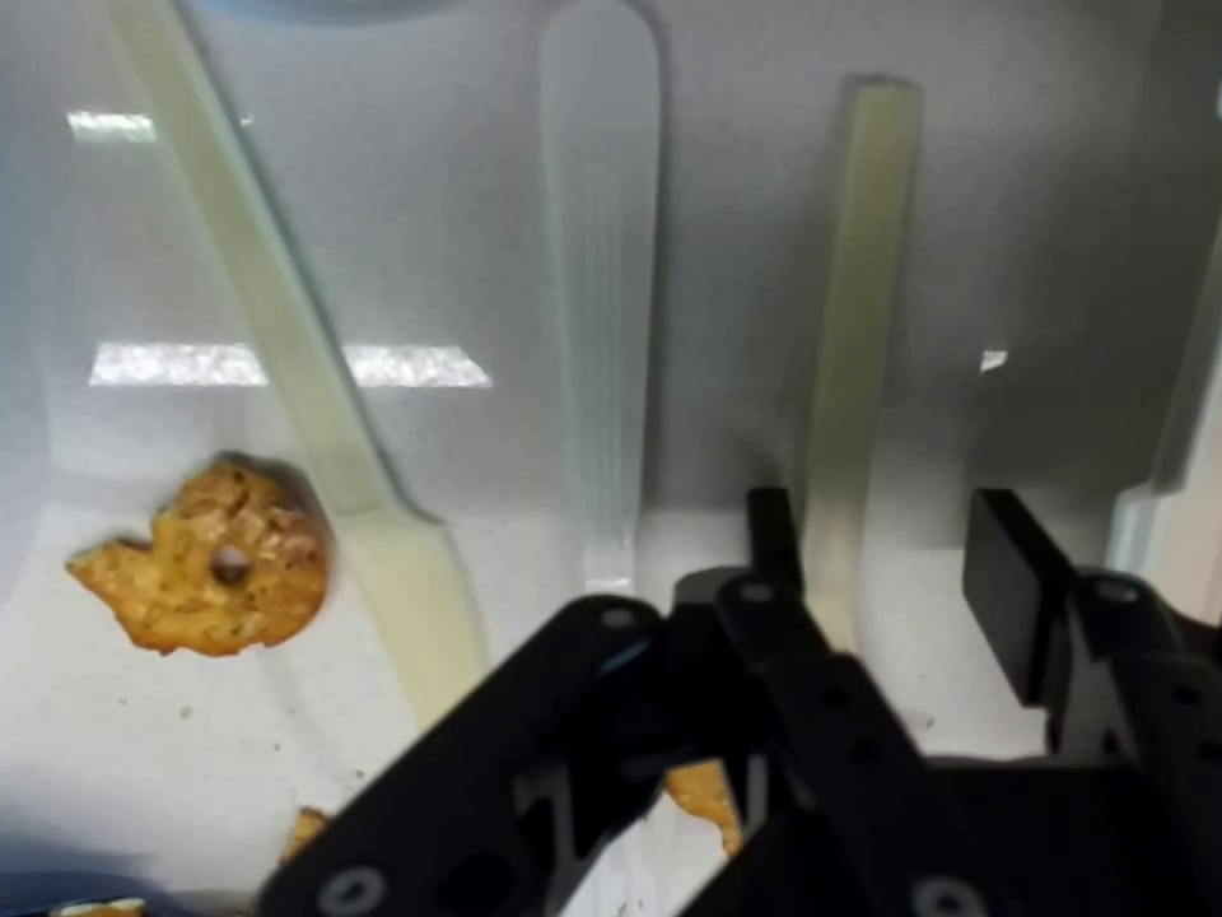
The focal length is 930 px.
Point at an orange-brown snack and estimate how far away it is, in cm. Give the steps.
Location: (208, 609)
Endpoints: (165, 507), (257, 642)
Size in pixels = √((257 − 165)² + (642 − 507)²) = 163 px
Real size ≈ 2.8 cm
Distance = focal length × real size ÷ size in pixels = 930 × 2.8 ÷ 163 = 16.0 cm
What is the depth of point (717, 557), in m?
0.173
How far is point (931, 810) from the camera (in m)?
0.078
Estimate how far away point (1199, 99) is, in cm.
14.7
